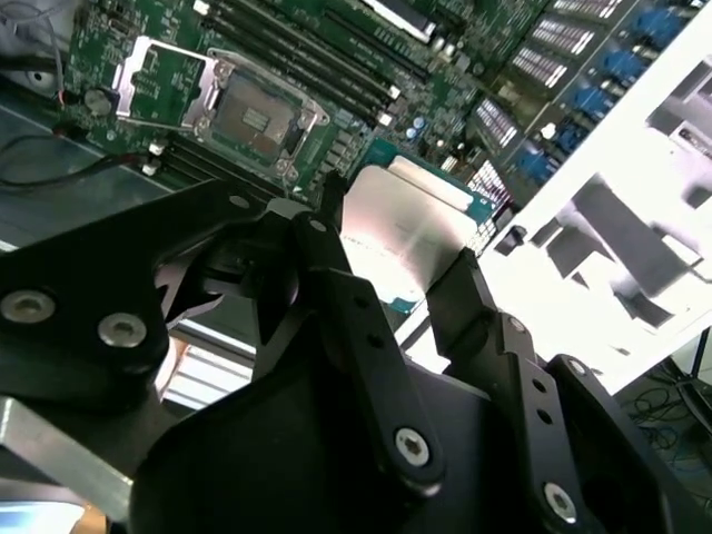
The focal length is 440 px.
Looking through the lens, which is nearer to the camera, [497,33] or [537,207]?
[537,207]

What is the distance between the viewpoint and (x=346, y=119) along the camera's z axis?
34.9 centimetres

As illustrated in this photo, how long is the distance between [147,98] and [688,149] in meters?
0.44

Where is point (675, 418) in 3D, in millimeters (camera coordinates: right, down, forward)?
(1427, 689, 1934)

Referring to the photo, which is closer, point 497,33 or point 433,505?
point 433,505

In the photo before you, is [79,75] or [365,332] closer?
[365,332]

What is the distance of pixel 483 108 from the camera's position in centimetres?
32.2

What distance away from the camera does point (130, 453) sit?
0.06 metres

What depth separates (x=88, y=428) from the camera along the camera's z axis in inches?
2.40

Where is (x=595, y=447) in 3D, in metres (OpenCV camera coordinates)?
(0.055, 0.042, 0.099)

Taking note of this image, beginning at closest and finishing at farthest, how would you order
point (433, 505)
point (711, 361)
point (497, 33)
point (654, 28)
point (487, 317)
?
point (433, 505), point (487, 317), point (654, 28), point (497, 33), point (711, 361)

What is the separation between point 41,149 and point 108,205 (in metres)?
0.07

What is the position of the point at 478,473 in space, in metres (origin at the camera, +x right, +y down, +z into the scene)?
(0.021, 0.036, 0.075)

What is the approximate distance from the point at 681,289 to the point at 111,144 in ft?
1.44

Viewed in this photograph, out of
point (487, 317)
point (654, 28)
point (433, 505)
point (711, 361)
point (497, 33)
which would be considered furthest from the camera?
point (711, 361)

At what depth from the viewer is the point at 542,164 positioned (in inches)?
9.47

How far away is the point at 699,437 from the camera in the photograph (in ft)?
6.14

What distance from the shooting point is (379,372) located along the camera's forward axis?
0.08m

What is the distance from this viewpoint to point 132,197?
1.157ft

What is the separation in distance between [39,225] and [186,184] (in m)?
0.13

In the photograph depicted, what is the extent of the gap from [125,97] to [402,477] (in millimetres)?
318

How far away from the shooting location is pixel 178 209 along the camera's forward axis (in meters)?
0.10

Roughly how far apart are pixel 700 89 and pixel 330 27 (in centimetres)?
28.3
